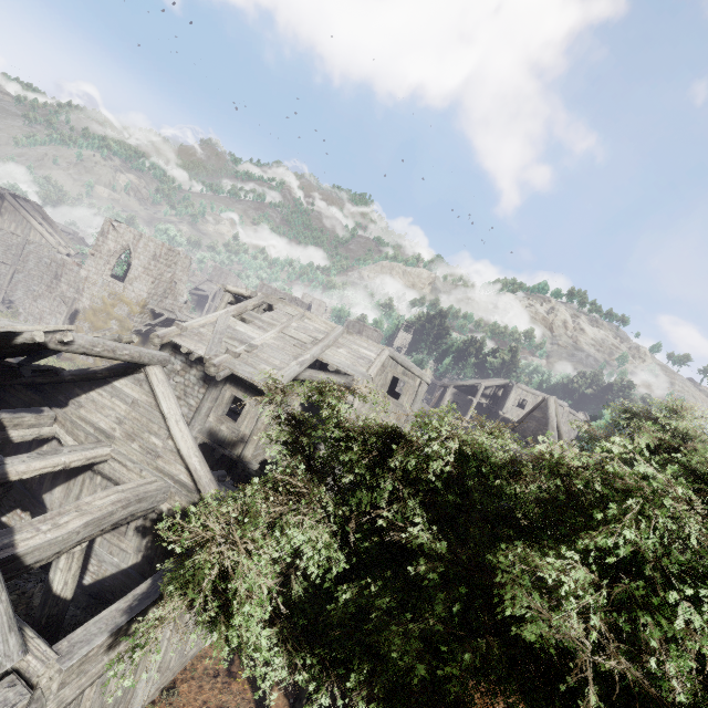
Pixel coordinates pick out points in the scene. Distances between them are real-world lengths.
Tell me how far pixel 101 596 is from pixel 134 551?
1913 millimetres

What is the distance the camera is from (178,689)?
314 inches

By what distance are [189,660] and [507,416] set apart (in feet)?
95.2

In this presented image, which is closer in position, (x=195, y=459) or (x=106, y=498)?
(x=106, y=498)

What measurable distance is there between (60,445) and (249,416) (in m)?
5.42

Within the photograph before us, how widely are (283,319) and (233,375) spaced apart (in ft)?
14.5

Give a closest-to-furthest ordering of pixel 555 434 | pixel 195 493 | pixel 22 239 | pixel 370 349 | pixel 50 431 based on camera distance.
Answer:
1. pixel 195 493
2. pixel 50 431
3. pixel 370 349
4. pixel 555 434
5. pixel 22 239

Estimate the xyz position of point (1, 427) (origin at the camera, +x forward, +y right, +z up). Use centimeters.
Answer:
(895, -891, -186)

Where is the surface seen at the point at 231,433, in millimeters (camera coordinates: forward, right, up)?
(12867, -4443, -2875)

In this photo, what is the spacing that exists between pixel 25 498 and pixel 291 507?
10813mm

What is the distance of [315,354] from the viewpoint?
14422mm

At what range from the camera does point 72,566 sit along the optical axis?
24.2ft

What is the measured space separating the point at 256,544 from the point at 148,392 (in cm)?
729

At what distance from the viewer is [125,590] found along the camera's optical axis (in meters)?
9.84

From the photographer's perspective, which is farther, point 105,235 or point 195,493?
point 105,235

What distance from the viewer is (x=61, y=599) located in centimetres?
749

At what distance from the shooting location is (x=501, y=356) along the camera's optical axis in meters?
72.9

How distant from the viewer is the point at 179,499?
29.7 ft

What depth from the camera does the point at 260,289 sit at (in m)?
51.8

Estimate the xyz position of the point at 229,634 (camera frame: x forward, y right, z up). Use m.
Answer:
(4.02, -1.41, -3.19)

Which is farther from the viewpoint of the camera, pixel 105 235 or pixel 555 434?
pixel 105 235

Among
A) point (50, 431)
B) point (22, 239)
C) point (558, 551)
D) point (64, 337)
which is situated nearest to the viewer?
point (558, 551)

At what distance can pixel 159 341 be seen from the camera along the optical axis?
1286cm
